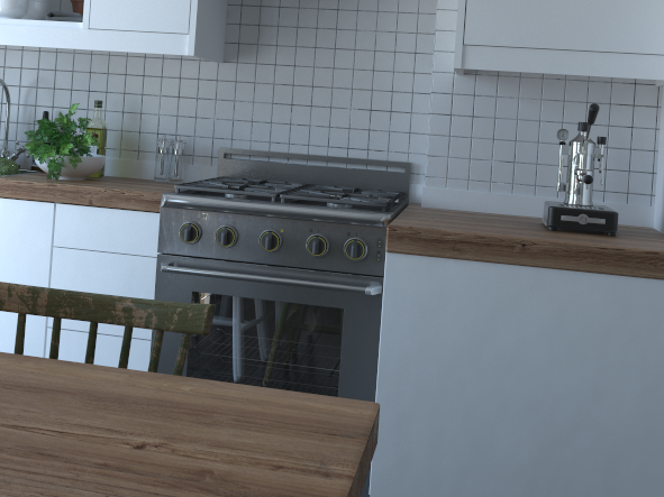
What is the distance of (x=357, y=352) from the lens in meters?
2.95

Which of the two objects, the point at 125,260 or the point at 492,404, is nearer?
the point at 492,404

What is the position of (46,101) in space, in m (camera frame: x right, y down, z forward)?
(-1.09, -0.56, 3.69)

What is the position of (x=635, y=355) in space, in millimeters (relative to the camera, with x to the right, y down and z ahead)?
(768, 263, 2653)

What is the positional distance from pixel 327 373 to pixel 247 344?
249 mm

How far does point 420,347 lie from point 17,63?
1988 mm

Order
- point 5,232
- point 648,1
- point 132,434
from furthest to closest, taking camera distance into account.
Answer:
point 5,232 → point 648,1 → point 132,434

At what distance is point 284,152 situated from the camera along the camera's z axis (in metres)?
3.58

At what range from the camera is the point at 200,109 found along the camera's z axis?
3.61m

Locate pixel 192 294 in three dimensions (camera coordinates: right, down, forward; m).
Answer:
(-0.42, 0.14, 3.01)

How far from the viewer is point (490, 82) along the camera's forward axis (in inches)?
130

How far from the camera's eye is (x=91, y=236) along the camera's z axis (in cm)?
319

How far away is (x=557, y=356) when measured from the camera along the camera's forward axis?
268 cm

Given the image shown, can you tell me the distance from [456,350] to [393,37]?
4.14 feet

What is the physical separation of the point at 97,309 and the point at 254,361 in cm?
127

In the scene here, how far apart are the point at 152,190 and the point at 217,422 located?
74.0 inches

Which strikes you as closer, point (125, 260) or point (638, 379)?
point (638, 379)

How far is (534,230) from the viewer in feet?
9.44

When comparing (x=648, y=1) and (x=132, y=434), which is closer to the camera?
(x=132, y=434)

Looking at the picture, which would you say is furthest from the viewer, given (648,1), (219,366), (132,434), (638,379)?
(219,366)

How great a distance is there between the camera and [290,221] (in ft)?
9.63

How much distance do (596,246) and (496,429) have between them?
21.6 inches

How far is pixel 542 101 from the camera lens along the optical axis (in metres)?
3.28
